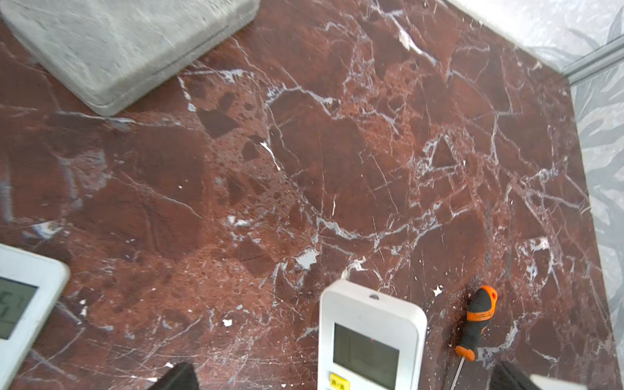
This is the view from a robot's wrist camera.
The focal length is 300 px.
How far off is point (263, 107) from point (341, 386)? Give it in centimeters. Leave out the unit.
21.8

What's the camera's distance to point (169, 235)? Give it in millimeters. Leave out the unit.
226

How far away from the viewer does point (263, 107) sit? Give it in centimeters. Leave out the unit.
27.9

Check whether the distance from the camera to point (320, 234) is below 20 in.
Yes

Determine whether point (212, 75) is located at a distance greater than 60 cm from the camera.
No

